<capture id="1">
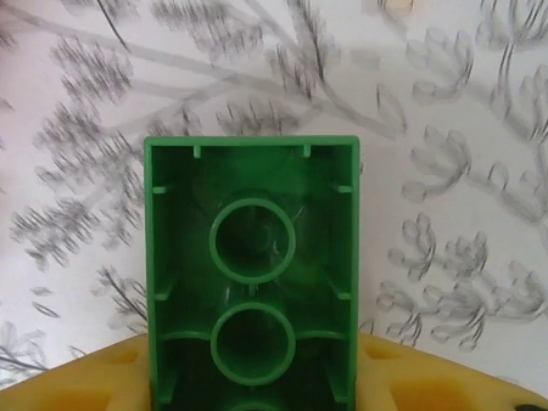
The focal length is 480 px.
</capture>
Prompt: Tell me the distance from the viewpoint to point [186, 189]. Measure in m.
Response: About 0.086 m

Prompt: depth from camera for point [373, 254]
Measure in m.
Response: About 0.112 m

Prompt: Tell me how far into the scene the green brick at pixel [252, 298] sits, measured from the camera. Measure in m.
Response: About 0.076 m

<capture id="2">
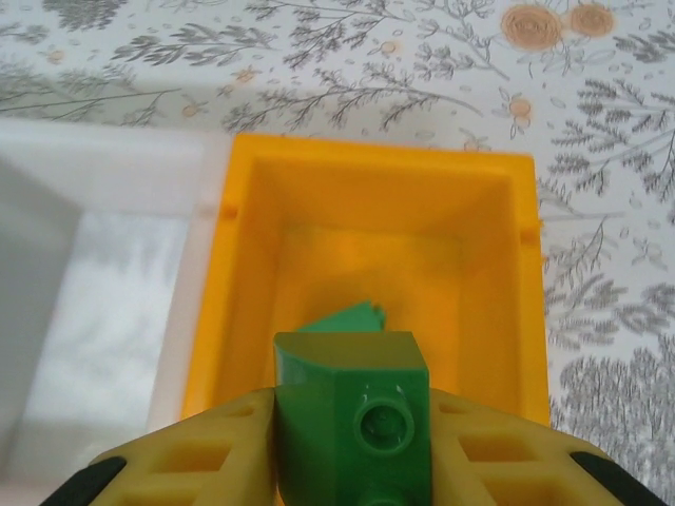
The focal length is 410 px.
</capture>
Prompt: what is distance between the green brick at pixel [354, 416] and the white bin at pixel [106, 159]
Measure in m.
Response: About 0.165 m

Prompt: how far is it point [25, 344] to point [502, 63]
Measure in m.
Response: About 0.321 m

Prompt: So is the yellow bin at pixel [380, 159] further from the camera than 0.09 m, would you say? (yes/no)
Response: Yes

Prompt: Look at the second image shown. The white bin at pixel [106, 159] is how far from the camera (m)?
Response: About 0.176 m

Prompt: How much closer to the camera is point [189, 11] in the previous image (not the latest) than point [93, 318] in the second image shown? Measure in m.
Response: 0.114 m

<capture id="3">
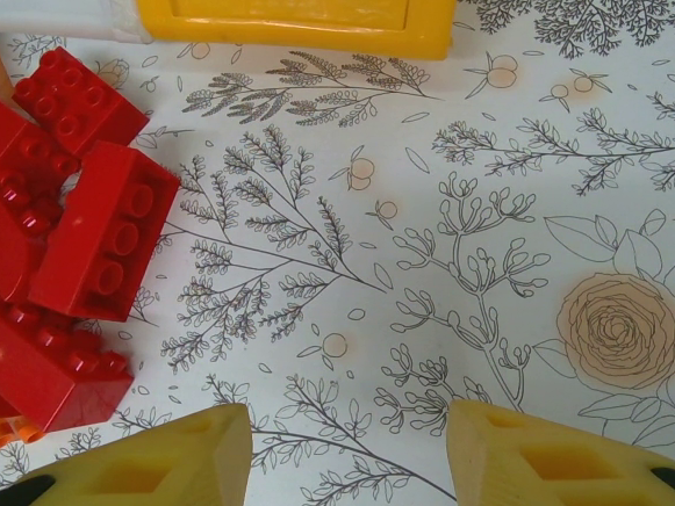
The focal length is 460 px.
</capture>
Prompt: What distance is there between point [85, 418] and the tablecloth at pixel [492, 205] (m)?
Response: About 0.167 m

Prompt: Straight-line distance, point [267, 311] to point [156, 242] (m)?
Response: About 0.058 m

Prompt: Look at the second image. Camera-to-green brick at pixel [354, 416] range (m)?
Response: About 0.066 m

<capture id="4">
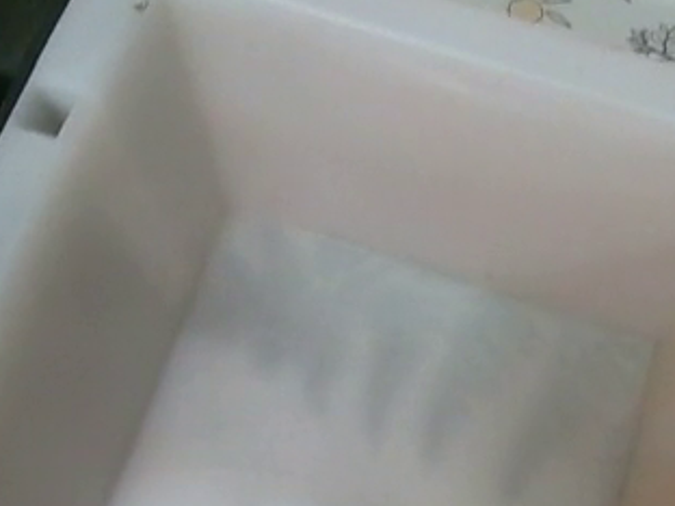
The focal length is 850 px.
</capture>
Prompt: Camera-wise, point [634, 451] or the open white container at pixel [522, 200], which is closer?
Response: The open white container at pixel [522, 200]

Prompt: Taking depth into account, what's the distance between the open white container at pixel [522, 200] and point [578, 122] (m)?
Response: About 0.026 m

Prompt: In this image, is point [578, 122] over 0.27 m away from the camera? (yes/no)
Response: No

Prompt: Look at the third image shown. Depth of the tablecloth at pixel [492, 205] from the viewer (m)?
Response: About 0.168 m

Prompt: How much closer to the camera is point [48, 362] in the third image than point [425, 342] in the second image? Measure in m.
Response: 0.060 m

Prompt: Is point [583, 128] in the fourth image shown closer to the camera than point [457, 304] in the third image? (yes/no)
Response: Yes

